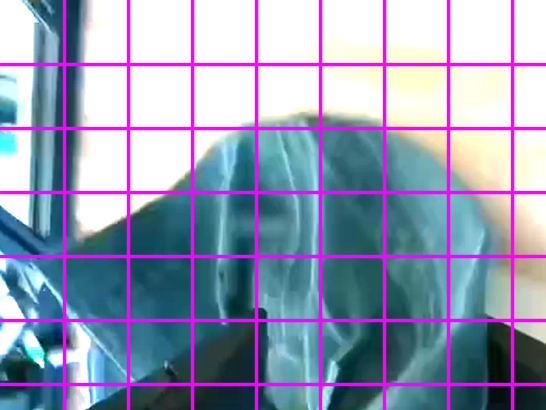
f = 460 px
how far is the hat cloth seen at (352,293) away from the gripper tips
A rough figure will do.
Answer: approx. 5 cm
